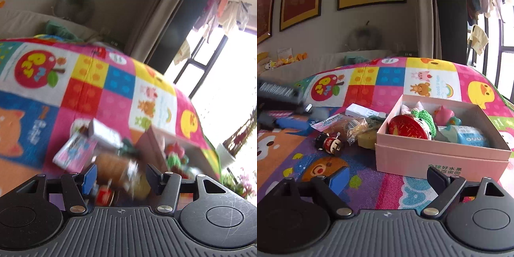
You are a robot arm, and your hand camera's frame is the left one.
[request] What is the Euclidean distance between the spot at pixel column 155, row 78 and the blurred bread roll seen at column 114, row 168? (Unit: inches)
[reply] The distance separating the spot at pixel column 155, row 78 and the blurred bread roll seen at column 114, row 168 is roughly 17.2 inches.
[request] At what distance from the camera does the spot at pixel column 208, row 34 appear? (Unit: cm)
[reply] From the viewpoint of this photo, the spot at pixel column 208, row 34 is 191.2 centimeters away.
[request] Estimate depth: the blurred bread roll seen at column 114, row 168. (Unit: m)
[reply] The estimated depth of the blurred bread roll seen at column 114, row 168 from the camera is 0.220 meters.
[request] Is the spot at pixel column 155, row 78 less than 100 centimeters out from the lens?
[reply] yep
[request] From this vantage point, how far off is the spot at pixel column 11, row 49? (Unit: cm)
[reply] The spot at pixel column 11, row 49 has a depth from the camera of 28.6 centimeters.
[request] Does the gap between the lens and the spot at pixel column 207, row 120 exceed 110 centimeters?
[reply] yep
